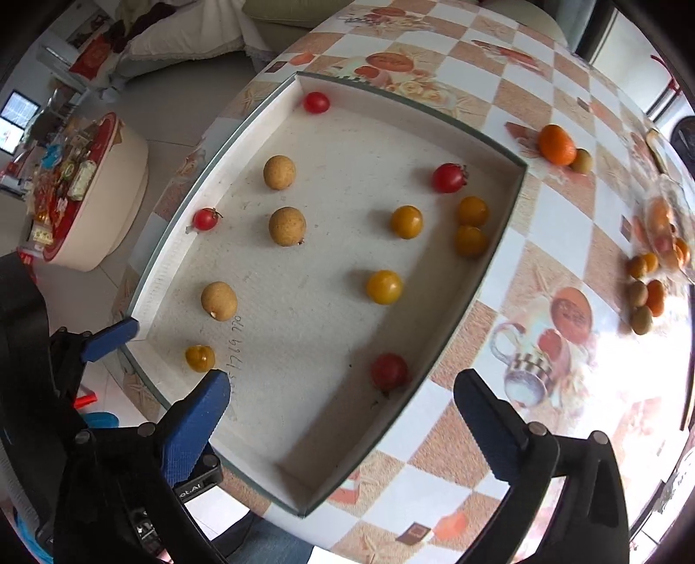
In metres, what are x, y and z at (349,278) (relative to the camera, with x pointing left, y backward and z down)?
(-0.005, -0.176, -0.012)

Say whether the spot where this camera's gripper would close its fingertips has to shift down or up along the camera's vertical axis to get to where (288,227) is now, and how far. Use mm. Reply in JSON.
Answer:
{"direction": "up", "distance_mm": 80}

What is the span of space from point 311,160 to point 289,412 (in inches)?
7.51

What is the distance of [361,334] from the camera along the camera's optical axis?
0.17 metres

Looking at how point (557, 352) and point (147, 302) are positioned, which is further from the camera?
point (147, 302)

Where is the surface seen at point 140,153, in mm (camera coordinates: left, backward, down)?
(891, -808, -634)

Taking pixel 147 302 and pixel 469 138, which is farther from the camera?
pixel 147 302

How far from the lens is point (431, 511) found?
150 mm

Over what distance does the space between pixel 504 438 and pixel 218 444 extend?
0.18 metres

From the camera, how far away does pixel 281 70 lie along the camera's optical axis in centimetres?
21.9

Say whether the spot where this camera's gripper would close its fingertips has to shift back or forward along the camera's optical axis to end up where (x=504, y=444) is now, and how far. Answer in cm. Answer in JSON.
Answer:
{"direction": "back", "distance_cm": 6.6}

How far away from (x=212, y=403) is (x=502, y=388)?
0.584 feet

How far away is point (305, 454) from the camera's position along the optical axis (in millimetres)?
168

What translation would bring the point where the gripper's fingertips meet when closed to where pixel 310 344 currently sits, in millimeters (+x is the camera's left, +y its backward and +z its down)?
(21, -46, -5)

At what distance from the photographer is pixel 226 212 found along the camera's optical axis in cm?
19.9

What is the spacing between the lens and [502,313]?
16.2 centimetres

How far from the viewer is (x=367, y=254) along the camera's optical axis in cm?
17.6

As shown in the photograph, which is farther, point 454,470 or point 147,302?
point 147,302

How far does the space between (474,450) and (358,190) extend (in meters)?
0.21

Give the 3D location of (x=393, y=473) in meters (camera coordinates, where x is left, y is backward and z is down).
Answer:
(-0.038, -0.161, 0.128)

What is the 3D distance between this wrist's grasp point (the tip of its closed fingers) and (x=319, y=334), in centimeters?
4.9

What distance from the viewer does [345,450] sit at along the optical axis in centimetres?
16.5

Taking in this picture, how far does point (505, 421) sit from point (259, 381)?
0.514ft

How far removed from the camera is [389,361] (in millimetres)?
151

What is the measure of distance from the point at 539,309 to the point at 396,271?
0.11 metres
